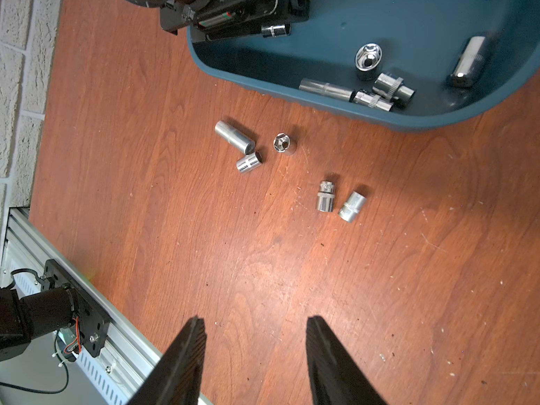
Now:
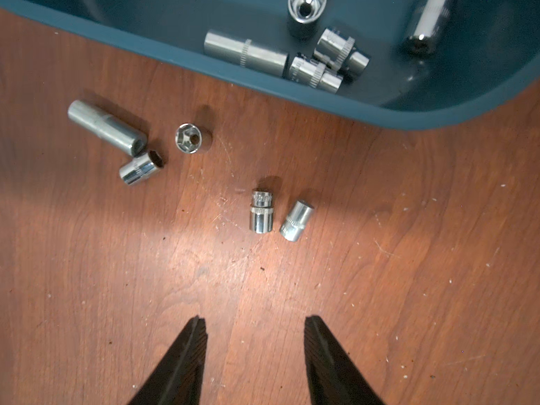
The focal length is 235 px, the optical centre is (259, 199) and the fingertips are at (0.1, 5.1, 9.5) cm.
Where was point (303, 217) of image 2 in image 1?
[357, 202]
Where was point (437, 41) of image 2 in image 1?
[473, 77]
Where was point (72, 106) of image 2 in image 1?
[217, 124]
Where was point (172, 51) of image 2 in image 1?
[278, 88]
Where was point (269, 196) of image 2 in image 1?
[332, 185]
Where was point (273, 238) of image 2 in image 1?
[333, 221]
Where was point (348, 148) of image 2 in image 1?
[399, 156]
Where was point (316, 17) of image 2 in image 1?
[374, 67]
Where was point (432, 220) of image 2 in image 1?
[479, 221]
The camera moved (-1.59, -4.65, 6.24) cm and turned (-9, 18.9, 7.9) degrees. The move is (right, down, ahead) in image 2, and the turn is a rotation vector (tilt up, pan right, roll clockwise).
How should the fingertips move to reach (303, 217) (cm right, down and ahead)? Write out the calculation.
Same point in image 1: (357, 202)
Lens distortion: small
With the camera's turn undone = (357, 202) rotated by (9, -18.9, -7.9) degrees = (272, 158)
Parallax in y = 158 - 217 = -59 px
Pixels from centre = 158 - 199 = -41 px
Depth = (focal length · move down - pixels from centre · move ahead) / parallax = (235 · (-4.65) - (-41) · 6.24) / (-59) = (-1092.75 - (-255.84)) / (-59) = -836.91 / (-59) = 14.2 cm
Right of the camera = (x - centre x) · depth / focal length = (303 - 259) · 14.2 / 235 = 2.7 cm
Down from the camera = (y - centre y) · depth / focal length = (217 - 199) · 14.2 / 235 = 1.1 cm
Offset = (right, down, depth) - fingertips = (2.7, 1.1, 14.2) - (0.1, 5.1, 9.5) = (2.6, -4.0, 4.7) cm
Would closing now pinch that exact spot? no
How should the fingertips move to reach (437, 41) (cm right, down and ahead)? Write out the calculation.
Same point in image 1: (473, 77)
Lens distortion: small
With the camera's turn undone = (473, 77) rotated by (9, -18.9, -7.9) degrees = (356, 35)
Parallax in x = 356 - 437 = -81 px
Pixels from centre = 356 - 259 = 97 px
Depth = (focal length · move right - pixels from centre · move ahead) / parallax = (235 · (-1.59) - 97 · 6.24) / (-81) = (-373.65 - 605.28) / (-81) = -978.93 / (-81) = 12.1 cm
Right of the camera ≈ 9.2 cm
Down from the camera ≈ -7.6 cm
Offset = (right, down, depth) - fingertips = (9.2, -7.6, 12.1) - (0.1, 5.1, 9.5) = (9.1, -12.7, 2.6) cm
Would closing now pinch that exact spot? no
